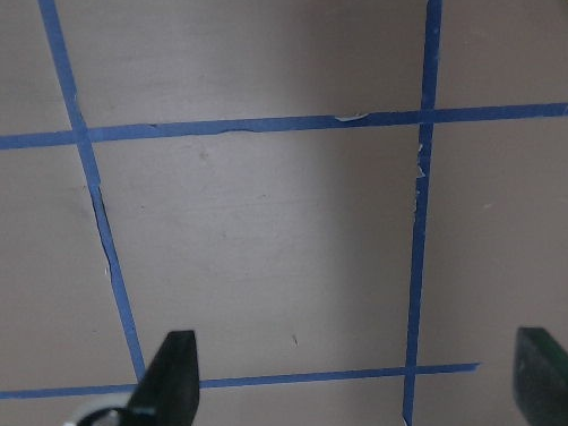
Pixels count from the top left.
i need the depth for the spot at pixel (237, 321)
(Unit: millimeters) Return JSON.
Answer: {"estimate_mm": 442}
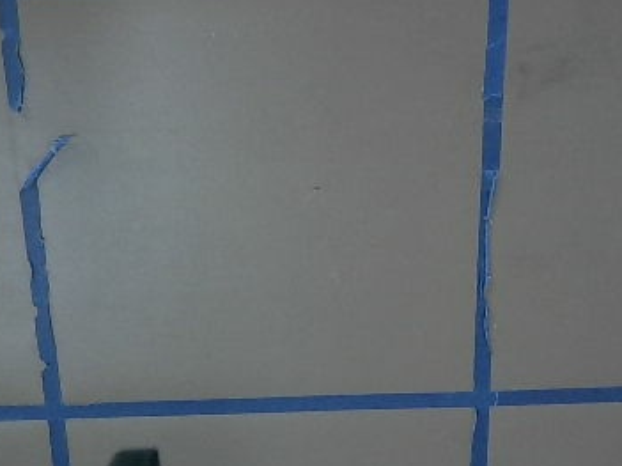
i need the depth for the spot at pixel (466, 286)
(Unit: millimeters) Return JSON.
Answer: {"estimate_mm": 453}
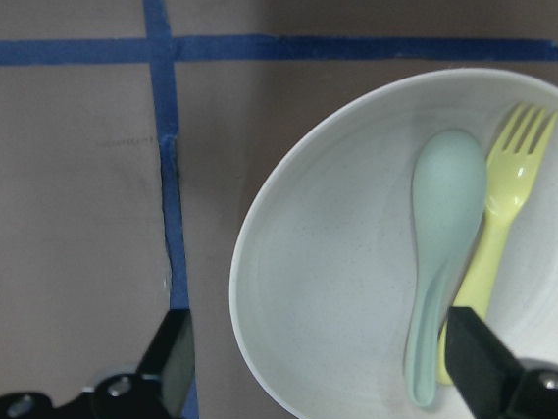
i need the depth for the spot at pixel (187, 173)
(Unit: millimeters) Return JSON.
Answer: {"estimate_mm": 211}
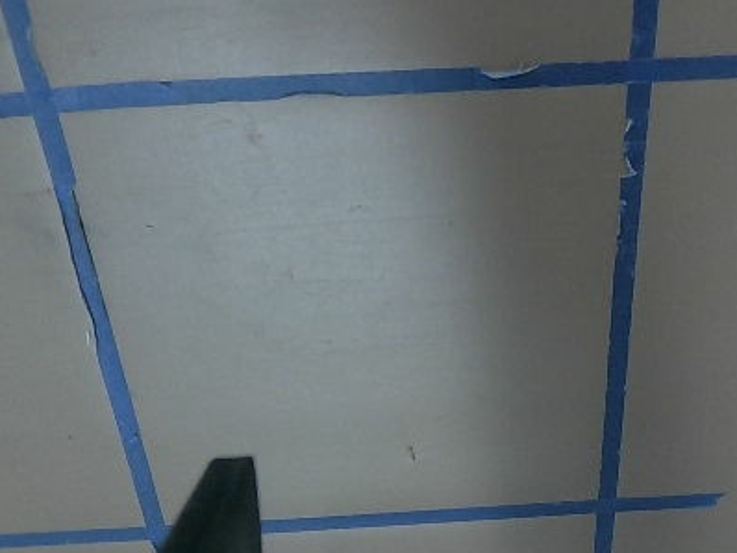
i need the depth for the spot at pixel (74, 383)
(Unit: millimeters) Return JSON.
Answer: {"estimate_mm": 422}
